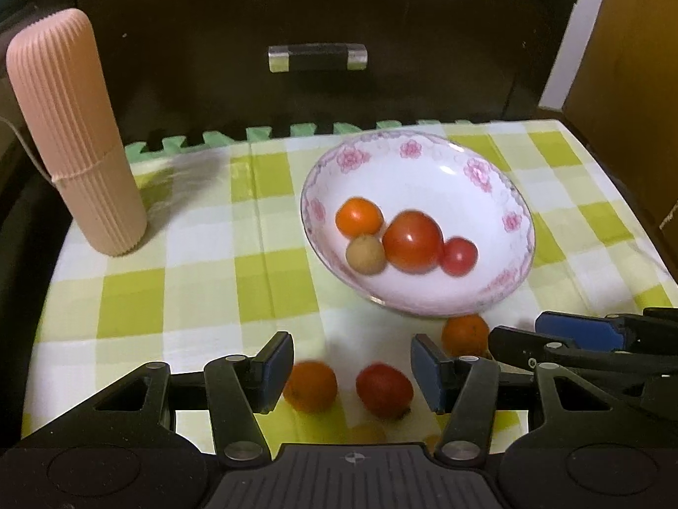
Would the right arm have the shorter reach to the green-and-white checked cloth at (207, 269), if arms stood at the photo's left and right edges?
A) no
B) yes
A) no
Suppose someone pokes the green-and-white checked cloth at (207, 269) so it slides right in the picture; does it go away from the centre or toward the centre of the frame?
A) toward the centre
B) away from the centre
A) toward the centre
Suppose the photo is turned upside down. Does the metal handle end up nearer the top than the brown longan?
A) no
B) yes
A) no
